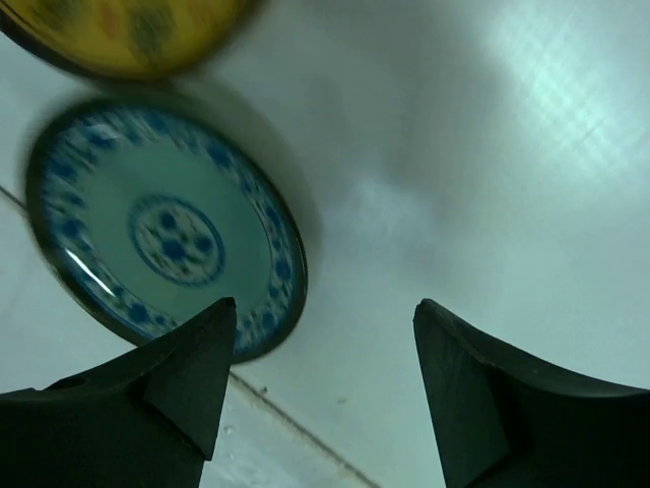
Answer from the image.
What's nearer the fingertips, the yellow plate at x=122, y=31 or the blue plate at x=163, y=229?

The blue plate

